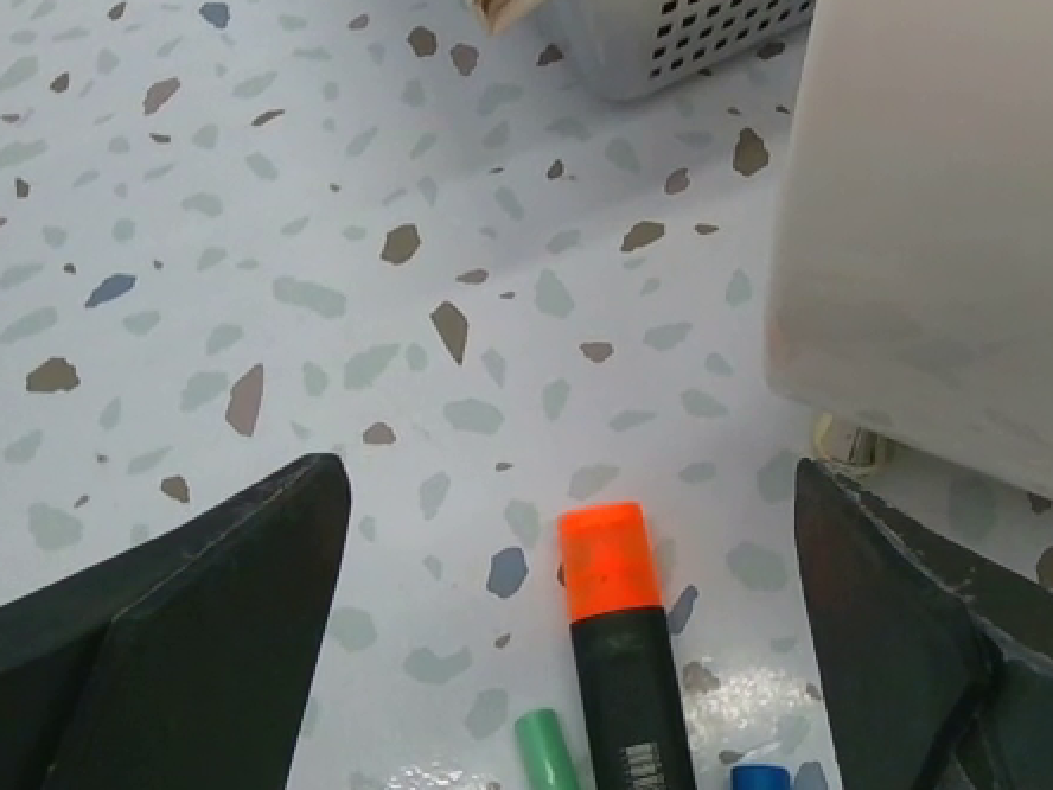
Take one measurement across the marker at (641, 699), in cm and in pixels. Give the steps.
Actual size: about 2.6 cm
Endpoints: (585, 709), (679, 693)
Apparent size = sqrt((679 - 585)^2 + (709 - 693)^2) = 95 px
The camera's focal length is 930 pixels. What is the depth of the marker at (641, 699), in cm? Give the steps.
Distance from the camera = focal length * actual size / apparent size = 930 * 2.6 / 95 = 25.5 cm
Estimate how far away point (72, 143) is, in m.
0.386
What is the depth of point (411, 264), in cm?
34.5
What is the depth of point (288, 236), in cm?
35.5
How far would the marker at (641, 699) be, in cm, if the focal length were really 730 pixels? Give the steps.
Distance from the camera = focal length * actual size / apparent size = 730 * 2.6 / 95 = 20.0 cm
